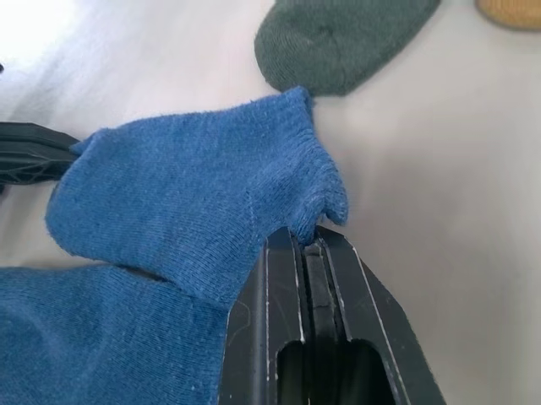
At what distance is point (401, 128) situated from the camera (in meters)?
0.126

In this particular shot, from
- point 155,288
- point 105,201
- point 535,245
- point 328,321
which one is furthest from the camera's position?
point 105,201

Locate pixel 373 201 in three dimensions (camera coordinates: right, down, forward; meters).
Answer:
(0.038, 0.000, 0.118)

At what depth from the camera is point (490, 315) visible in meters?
0.094

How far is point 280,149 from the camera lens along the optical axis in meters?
0.122

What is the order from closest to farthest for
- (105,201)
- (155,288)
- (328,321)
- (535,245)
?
1. (328,321)
2. (535,245)
3. (155,288)
4. (105,201)

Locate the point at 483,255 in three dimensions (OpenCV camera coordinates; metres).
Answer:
(0.066, 0.016, 0.100)

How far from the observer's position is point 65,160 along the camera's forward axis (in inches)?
7.02

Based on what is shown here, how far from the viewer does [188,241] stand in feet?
0.403

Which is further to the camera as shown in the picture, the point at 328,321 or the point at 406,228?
the point at 406,228

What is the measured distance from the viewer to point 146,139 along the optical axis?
15.9 cm

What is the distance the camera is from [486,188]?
107 millimetres

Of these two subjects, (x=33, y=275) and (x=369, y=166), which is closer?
(x=369, y=166)

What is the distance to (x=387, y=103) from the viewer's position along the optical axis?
0.133m

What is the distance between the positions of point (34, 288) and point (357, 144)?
0.508ft

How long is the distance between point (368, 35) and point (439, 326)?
115 mm

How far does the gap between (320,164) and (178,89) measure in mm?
120

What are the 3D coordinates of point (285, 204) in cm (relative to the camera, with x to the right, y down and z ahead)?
(0.6, 0.1, 10.8)

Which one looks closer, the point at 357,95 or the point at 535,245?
the point at 535,245

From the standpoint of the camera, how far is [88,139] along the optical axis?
173mm

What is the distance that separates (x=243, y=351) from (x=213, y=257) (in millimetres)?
61

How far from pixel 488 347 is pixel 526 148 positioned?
2.52 inches

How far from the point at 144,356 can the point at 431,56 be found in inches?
6.23
